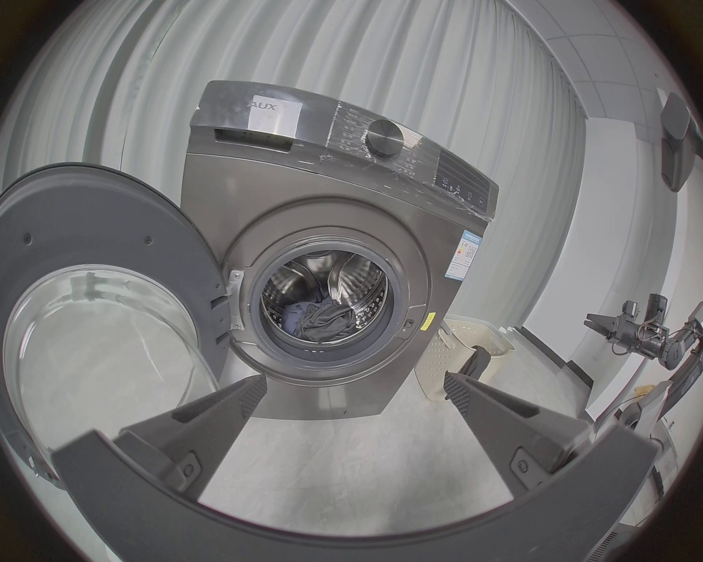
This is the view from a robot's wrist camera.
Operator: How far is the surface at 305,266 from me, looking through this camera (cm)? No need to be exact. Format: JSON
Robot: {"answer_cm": 62}
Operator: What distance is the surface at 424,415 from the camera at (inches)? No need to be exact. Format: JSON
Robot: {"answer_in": 27}
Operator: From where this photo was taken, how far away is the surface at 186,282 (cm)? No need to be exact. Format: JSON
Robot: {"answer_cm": 20}
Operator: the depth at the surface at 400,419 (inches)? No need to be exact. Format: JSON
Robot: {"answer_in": 26}
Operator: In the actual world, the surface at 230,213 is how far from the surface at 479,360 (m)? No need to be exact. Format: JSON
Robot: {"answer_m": 0.86}
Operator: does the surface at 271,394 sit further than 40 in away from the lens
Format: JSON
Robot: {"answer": false}
